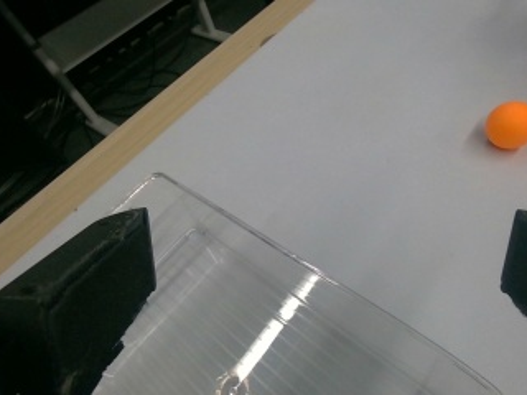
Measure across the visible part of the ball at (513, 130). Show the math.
Real span ≈ 4.1 cm
Endpoints: (513, 101), (513, 150)
Span in pixels = 150 − 101 = 49 px
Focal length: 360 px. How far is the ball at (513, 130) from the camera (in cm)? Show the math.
Depth = focal length × real span / span in pixels = 360 × 4.1 / 49 = 30.1 cm
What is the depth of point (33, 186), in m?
1.34
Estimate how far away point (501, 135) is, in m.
0.30
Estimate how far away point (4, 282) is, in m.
0.33
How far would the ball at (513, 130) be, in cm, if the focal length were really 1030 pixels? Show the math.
Depth = focal length × real span / span in pixels = 1030 × 4.1 / 49 = 86.2 cm
